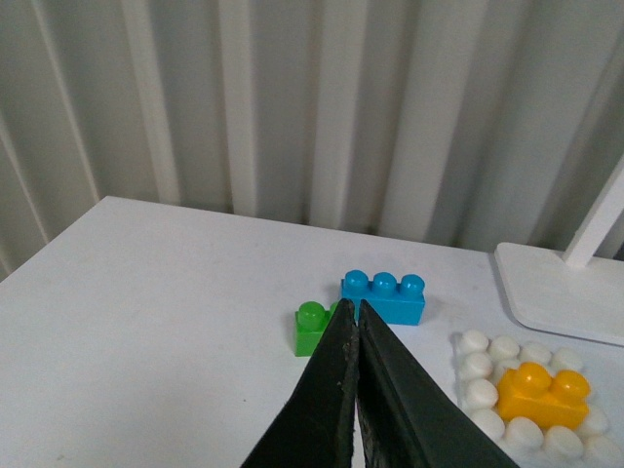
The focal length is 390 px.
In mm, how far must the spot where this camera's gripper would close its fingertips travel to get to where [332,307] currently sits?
309

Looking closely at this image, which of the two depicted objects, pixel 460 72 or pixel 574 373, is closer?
pixel 574 373

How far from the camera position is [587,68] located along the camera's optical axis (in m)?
0.483

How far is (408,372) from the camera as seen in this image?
72 mm

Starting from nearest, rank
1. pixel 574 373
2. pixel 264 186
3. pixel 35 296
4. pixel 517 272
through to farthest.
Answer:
1. pixel 574 373
2. pixel 35 296
3. pixel 517 272
4. pixel 264 186

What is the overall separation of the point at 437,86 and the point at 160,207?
18.49 inches

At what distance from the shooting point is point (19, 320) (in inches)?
17.27

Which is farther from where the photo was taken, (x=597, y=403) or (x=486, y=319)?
(x=486, y=319)

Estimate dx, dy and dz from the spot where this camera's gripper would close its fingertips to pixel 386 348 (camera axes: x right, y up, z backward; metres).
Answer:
(0.005, -0.003, 0.023)

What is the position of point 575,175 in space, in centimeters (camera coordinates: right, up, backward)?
(39.8, 9.6, -57.9)

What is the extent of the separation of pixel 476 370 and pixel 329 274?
223 millimetres

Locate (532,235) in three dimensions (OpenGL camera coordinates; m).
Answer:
(0.359, 0.007, -0.625)

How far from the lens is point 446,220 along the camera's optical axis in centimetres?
65.1

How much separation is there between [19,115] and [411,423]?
32.36 inches

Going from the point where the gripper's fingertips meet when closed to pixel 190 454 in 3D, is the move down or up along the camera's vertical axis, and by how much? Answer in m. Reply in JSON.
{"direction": "down", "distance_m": 0.165}

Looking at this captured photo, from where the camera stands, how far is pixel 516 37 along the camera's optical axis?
499mm

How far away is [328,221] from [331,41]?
0.904 ft

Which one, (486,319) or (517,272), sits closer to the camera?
(486,319)

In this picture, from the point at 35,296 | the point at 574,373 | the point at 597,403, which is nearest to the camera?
the point at 574,373

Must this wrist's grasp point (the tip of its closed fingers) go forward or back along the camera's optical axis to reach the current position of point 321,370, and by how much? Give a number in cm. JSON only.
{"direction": "back", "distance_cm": 3.0}

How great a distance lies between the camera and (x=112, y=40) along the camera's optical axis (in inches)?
22.30

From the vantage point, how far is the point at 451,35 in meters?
0.481

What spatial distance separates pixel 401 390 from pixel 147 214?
636 millimetres

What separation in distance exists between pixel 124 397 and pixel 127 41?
487 mm

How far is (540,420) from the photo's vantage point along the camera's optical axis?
342 millimetres

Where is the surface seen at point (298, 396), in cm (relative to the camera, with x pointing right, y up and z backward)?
(-0.2, -2.7, -6.6)

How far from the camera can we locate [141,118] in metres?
0.626
